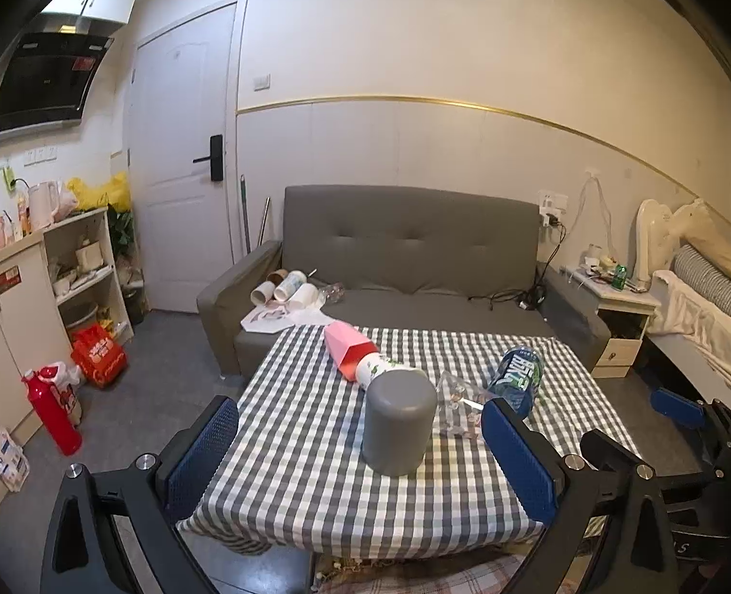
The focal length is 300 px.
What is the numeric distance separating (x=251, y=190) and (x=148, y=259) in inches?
36.26

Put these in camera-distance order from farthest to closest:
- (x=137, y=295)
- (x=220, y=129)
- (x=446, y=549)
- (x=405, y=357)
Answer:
(x=137, y=295), (x=220, y=129), (x=405, y=357), (x=446, y=549)

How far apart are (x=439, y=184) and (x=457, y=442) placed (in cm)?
114.9

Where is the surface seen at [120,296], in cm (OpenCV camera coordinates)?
(-141.6, -3.1, 128.1)

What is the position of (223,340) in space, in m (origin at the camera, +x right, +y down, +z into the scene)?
(-0.478, 0.143, 0.906)

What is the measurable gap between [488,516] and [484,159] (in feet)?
4.306

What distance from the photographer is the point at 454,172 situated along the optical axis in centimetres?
118.8

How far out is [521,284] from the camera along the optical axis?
1.182 m

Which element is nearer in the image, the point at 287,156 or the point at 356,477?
the point at 356,477

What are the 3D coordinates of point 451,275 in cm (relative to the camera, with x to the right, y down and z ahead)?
(36.0, -9.4, 121.2)

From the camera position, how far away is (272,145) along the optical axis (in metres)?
1.222

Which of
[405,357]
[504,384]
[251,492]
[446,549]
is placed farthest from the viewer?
[405,357]

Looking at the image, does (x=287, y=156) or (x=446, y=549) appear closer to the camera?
(x=446, y=549)

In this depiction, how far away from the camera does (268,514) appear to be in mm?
213

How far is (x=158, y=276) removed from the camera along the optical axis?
157.4cm

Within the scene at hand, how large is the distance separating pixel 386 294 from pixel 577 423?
3.069 ft

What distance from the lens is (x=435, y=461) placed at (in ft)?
0.931

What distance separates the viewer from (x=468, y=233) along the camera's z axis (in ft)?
3.843

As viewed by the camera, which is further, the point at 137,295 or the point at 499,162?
the point at 137,295

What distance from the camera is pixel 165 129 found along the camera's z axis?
1203 mm

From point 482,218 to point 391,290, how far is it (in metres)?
0.500

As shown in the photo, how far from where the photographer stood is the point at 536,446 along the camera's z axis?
0.072 metres

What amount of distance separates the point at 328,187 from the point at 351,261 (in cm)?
34.1
